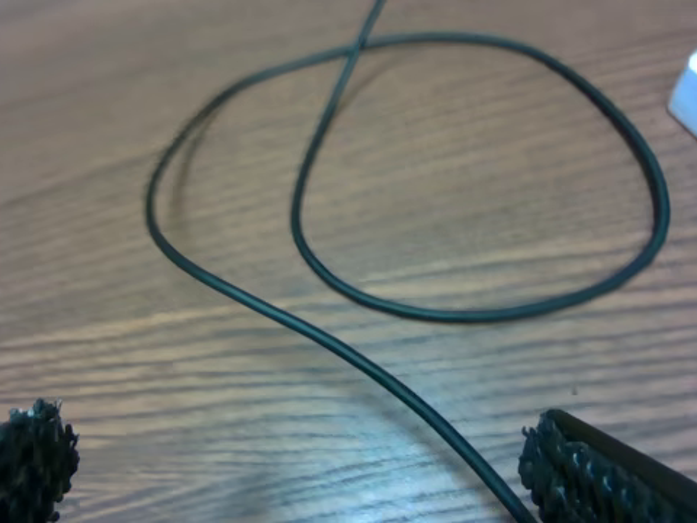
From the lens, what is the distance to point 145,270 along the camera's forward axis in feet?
0.72

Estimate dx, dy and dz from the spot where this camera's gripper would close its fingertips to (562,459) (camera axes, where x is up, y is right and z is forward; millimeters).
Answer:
(-2, 48, -5)

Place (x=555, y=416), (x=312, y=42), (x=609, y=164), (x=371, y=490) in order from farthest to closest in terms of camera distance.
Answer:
(x=312, y=42) > (x=609, y=164) > (x=371, y=490) > (x=555, y=416)

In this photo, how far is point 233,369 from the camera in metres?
0.19

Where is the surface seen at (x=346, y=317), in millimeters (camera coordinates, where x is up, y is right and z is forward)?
(-23, -1, 192)

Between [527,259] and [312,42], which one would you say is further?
[312,42]

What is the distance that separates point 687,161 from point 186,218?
0.758 feet

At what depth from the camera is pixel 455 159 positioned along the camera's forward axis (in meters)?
0.23

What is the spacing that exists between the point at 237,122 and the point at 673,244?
222 millimetres

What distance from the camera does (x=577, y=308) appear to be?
18.2 cm

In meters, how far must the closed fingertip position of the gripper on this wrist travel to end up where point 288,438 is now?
0.08

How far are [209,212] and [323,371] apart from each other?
0.11 metres

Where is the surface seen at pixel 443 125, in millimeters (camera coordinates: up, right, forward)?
(71, 49, 249)

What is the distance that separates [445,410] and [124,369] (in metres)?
0.13

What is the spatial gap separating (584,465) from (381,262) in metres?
0.13

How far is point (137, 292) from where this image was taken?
21.4cm

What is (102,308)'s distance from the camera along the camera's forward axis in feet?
0.69

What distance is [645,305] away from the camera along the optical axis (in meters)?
0.18

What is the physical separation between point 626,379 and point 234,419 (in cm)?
13.7

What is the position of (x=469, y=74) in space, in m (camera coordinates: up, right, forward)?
(0.105, 0.067, 0.270)

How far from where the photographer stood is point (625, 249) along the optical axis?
19.3cm

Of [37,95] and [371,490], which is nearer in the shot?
[371,490]

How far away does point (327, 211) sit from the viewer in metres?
0.23

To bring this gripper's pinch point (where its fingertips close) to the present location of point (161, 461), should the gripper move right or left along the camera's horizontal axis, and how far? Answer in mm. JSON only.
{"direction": "left", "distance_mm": 60}

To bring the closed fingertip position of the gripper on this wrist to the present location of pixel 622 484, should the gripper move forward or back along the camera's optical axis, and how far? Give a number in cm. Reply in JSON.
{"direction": "back", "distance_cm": 2.0}

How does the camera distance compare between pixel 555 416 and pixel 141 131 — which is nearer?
pixel 555 416

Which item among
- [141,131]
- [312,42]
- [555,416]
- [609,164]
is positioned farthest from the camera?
[312,42]
